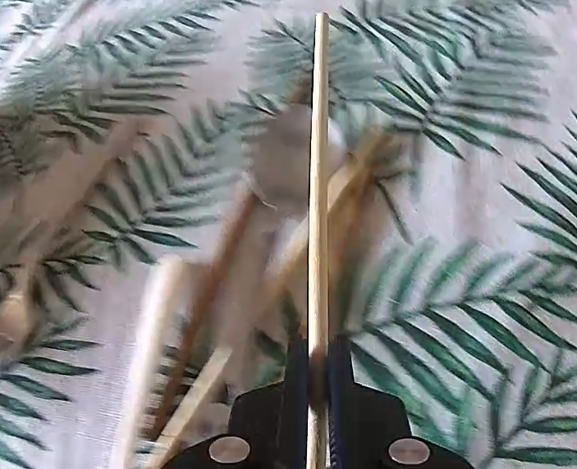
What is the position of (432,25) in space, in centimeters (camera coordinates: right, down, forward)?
(8.8, -13.0, 28.5)

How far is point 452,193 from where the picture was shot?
21.1 cm

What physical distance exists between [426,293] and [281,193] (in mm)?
78

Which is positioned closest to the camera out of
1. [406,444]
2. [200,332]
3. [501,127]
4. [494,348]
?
[406,444]

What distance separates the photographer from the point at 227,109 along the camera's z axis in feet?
0.88

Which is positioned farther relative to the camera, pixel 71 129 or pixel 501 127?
pixel 71 129

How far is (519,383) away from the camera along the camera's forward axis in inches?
6.28

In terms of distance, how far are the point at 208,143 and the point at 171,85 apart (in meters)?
0.06

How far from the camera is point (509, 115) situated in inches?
9.13

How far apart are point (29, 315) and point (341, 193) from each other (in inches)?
6.08

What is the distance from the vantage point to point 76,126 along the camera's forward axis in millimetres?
286

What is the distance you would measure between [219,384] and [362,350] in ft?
0.17

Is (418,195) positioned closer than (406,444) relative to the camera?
No

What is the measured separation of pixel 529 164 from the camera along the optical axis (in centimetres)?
21.3

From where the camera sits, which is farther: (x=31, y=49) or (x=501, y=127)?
(x=31, y=49)

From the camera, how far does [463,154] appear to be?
223 millimetres

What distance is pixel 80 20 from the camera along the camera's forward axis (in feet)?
1.23

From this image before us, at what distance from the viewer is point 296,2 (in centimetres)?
32.4

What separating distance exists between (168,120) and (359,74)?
0.11 metres

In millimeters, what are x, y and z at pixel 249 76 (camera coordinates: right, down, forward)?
(-23, -91, 281)

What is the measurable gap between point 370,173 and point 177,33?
19.0cm

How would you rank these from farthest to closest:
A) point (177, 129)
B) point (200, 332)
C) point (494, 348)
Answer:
point (177, 129) → point (200, 332) → point (494, 348)

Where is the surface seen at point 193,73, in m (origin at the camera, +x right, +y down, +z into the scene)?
(-0.059, -0.098, 0.294)
